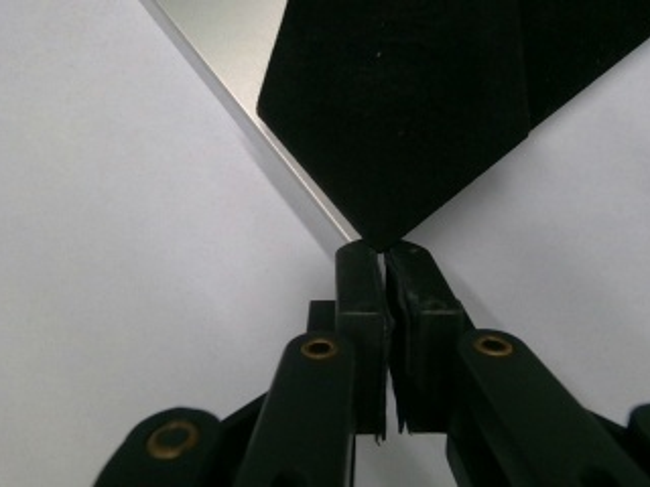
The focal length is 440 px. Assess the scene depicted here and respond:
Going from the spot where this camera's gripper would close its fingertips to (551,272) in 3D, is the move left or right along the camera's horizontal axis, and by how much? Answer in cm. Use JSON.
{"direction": "right", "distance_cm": 4.5}

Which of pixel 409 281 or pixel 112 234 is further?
pixel 112 234

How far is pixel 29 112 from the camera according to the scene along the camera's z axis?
0.417 feet

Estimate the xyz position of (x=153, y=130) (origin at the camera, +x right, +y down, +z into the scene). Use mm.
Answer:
(-47, -31, 124)

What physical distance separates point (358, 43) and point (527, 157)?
0.053 meters

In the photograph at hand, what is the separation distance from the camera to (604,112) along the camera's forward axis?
11.7 centimetres

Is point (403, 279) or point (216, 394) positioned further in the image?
point (216, 394)

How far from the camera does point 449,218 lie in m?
0.114

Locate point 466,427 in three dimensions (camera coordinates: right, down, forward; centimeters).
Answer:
(2.1, 2.7, 6.4)

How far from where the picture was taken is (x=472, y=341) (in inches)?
2.66

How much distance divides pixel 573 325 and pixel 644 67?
2.93 inches

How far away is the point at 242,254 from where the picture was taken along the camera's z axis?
11.7 cm

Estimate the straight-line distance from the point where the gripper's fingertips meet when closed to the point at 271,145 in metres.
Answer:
0.044

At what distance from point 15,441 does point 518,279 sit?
0.134 meters

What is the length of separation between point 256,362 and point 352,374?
56 millimetres

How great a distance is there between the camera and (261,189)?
0.119 meters

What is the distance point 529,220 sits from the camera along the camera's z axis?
11.3 centimetres

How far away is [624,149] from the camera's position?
0.115 meters

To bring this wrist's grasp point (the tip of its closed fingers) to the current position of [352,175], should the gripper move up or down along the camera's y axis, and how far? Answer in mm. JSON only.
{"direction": "up", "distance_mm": 21}

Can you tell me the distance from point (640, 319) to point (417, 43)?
0.295 ft

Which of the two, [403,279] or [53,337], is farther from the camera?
[53,337]

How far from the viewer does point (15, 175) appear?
124 mm

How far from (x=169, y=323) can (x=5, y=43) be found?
96 mm

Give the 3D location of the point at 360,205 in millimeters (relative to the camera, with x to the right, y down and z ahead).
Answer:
(8, -8, 94)

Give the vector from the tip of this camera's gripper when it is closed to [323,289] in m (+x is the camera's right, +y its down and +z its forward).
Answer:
(-0.013, 0.005, 0.001)
